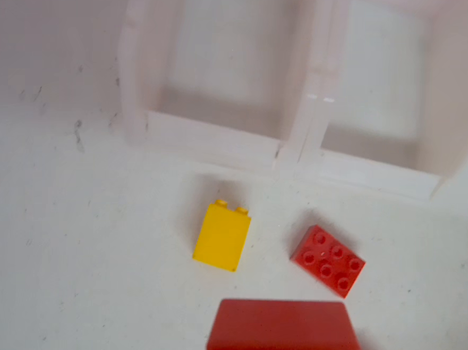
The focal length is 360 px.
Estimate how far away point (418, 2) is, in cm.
30.4
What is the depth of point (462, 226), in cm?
30.7
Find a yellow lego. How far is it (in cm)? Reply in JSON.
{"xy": [226, 224], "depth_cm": 25.0}
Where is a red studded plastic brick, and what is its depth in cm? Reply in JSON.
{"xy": [321, 255], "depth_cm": 27.0}
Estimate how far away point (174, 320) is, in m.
0.268
